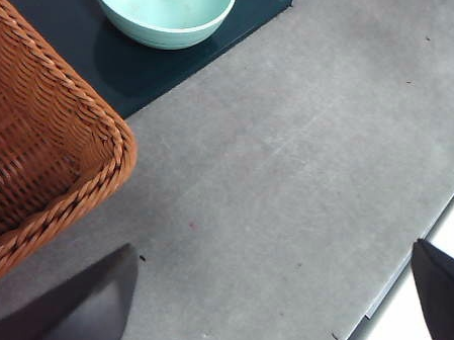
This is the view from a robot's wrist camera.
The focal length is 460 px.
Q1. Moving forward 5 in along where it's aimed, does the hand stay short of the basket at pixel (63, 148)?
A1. Yep

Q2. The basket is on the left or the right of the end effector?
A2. Going by the photo, left.

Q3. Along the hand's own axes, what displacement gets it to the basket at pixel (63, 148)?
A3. It's 6.3 in to the left, 2.1 in down and 8.5 in forward in the gripper's frame.

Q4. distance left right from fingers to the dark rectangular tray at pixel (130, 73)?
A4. Around 5.0 in to the left.

